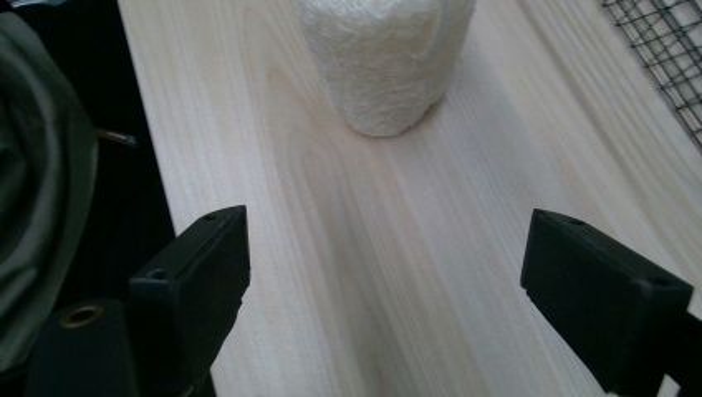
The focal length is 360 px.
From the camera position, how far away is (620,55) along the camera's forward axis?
182 mm

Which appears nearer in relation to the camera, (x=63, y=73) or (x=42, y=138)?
(x=42, y=138)

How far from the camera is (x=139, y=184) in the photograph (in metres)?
0.289

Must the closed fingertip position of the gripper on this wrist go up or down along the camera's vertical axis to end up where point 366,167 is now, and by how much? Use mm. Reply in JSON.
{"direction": "up", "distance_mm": 21}

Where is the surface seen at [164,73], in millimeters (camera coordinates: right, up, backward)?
(-101, 68, -195)

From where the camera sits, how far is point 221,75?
19.3cm

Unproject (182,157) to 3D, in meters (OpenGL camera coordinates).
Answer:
(-0.085, 0.020, -0.181)

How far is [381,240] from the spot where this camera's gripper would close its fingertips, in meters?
0.055

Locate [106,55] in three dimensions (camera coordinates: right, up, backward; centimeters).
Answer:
(-20.7, 12.1, -30.3)

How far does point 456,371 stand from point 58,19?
401 millimetres

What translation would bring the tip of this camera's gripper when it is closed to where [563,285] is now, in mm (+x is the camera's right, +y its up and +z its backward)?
(39, -13, 32)

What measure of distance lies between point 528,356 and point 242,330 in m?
0.123

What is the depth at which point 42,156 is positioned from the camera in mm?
248

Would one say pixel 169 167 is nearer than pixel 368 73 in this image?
No

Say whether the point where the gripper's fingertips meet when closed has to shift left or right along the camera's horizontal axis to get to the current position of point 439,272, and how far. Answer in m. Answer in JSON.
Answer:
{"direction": "right", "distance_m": 0.031}

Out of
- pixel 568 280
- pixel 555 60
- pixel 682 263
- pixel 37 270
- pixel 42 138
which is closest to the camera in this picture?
pixel 568 280

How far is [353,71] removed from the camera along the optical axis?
0.411 ft

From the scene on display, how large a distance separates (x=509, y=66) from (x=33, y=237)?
29.9 cm

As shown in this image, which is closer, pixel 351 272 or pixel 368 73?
pixel 368 73

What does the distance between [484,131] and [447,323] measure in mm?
92

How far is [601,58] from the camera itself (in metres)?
0.182

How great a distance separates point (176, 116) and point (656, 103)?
24.1cm

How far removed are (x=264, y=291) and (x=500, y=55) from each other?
6.58 inches

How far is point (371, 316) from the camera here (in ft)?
0.516

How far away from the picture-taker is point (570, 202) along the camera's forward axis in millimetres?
165

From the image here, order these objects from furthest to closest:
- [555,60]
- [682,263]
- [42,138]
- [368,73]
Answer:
[42,138], [555,60], [682,263], [368,73]

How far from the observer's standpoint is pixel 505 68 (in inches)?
7.25
